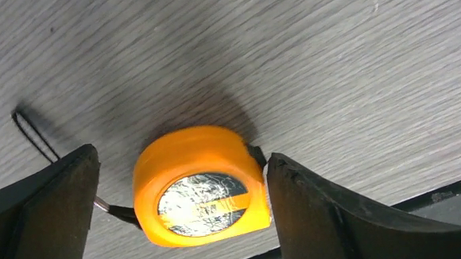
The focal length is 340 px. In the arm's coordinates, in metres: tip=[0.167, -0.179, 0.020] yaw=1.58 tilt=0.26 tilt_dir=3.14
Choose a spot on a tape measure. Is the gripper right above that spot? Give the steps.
Tape measure: at (199, 189)
Spot straight below the gripper: (181, 156)
Error right in the picture: about 0.007 m
Error up in the picture: about -0.004 m
Picture right, in the arm's axes = (cos(yaw), sin(yaw)) = (cos(1.58), sin(1.58)) = (-0.009, 1.000)
Picture up, in the arm's axes = (-sin(yaw), cos(yaw)) = (-1.000, -0.009)
Move = error right * picture right + error up * picture up = 0.007 * (-0.009, 1.000) + (-0.004) * (-1.000, -0.009) = (0.004, 0.007) m
New position = tip + move = (0.167, -0.179) + (0.004, 0.007) = (0.171, -0.172) m
Distance to move = sqrt(0.004^2 + 0.007^2) = 0.008 m
Lined up (within 0.02 m)? 0.008 < 0.02, so yes
